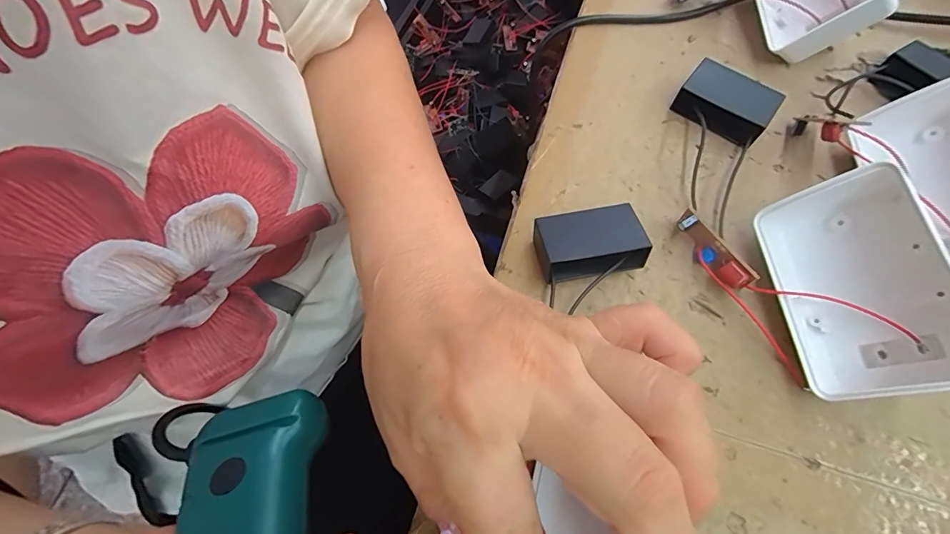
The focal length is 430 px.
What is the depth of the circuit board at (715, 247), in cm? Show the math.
Edge pixels: (678, 219), (746, 285)
True size: about 4.6 cm
Size in pixels = sqrt((746 - 678)^2 + (285 - 219)^2) = 95 px
Depth = focal length * true size / size in pixels = 430 * 4.6 / 95 = 20.8 cm
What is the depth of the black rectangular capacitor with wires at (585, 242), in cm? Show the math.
Edge pixels: (535, 251), (645, 232)
True size: about 5.5 cm
Size in pixels = sqrt((645 - 535)^2 + (251 - 232)^2) = 112 px
Depth = focal length * true size / size in pixels = 430 * 5.5 / 112 = 21.1 cm
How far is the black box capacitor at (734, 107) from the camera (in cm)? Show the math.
Edge pixels: (685, 81), (768, 125)
True size: about 5.3 cm
Size in pixels = sqrt((768 - 685)^2 + (125 - 81)^2) = 94 px
Depth = focal length * true size / size in pixels = 430 * 5.3 / 94 = 24.2 cm
